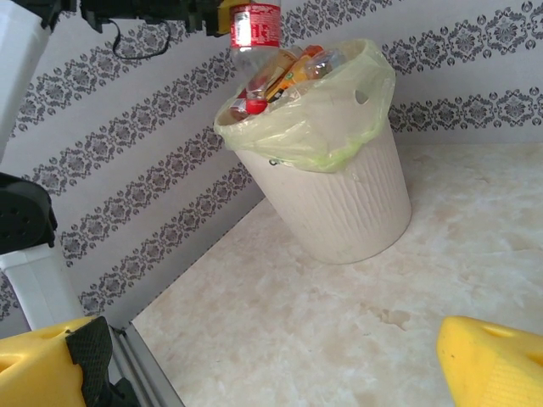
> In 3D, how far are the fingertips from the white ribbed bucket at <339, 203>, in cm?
Around 41.5 cm, I'd say.
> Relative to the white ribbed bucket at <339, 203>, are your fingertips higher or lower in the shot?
In the shot, the fingertips appear lower than the white ribbed bucket at <339, 203>.
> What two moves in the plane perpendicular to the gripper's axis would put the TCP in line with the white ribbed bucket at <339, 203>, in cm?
The gripper should go 10.2 cm to the right and 13.8 cm down.
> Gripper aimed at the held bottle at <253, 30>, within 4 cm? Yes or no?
no
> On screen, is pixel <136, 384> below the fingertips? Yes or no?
Yes.
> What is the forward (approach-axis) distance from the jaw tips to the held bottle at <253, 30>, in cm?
Around 37.6 cm to go.
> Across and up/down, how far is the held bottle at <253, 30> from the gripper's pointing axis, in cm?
The in-plane displacement from the gripper axis to the held bottle at <253, 30> amounts to 2.1 cm to the left and 9.0 cm up.
